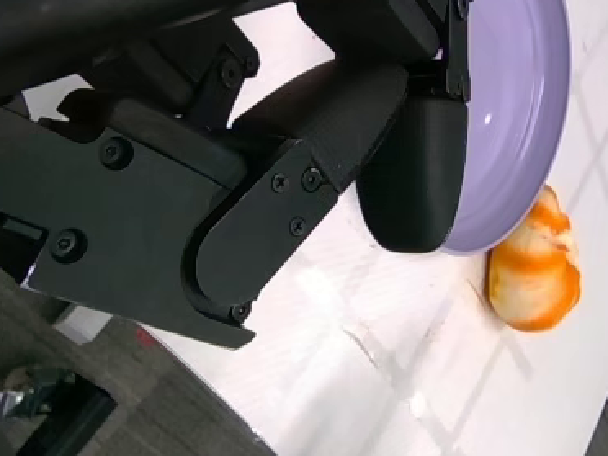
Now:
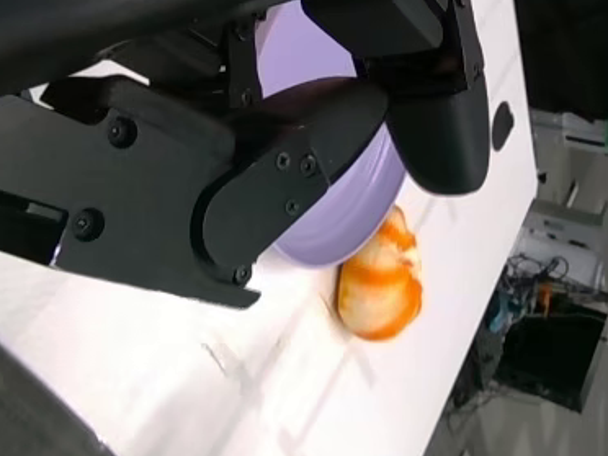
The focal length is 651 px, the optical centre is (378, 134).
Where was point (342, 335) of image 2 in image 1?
[494, 325]
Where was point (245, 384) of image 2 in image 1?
[397, 377]
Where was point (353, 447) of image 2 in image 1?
[511, 441]
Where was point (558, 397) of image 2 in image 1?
out of view
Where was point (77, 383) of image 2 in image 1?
[229, 375]
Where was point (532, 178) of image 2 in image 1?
out of view
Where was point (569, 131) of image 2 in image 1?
out of view
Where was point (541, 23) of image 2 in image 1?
out of view
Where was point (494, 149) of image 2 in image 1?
out of view
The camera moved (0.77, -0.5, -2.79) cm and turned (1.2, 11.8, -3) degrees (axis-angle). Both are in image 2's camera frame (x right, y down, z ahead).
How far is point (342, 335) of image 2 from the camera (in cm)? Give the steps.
In image 1: (494, 325)
Lens distortion: small
With the camera's turn undone = (494, 325) rotated by (-1.2, -11.8, 3) degrees = (349, 340)
Shift in x = 349 - 342 = 7 px, too small to triangulate
Depth ≈ 53.0 cm
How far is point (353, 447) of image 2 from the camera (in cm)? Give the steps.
In image 1: (511, 441)
Lens distortion: small
With the camera's turn undone = (511, 441) rotated by (-1.2, -11.8, 3) degrees = (359, 455)
Shift in y = 455 - 447 = 8 px, too small to triangulate
Depth ≈ 58.2 cm
